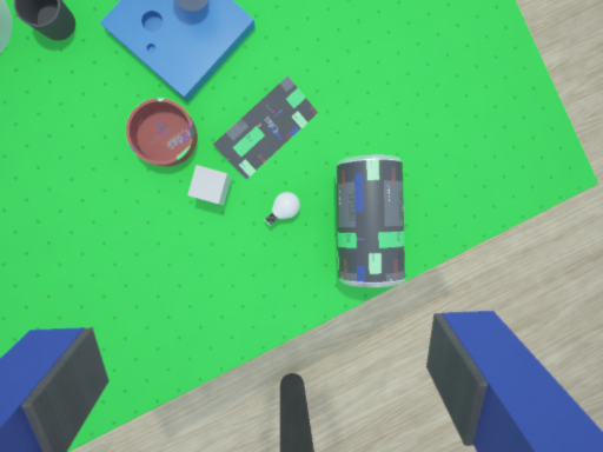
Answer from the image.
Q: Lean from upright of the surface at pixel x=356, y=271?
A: 50°.
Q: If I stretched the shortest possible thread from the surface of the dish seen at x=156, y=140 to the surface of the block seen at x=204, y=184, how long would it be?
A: 2 cm.
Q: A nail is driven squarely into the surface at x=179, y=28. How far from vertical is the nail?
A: 0°.
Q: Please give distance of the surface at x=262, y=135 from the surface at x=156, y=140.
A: 11 cm.
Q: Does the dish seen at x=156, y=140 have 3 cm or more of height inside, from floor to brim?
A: No.
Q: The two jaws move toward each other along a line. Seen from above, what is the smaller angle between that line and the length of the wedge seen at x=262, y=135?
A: 41°.
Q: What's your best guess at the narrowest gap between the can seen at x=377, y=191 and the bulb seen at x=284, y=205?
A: 4 cm.
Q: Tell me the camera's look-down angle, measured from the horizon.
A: 86°.
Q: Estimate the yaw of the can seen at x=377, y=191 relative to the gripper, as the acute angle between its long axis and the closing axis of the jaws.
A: 89°.
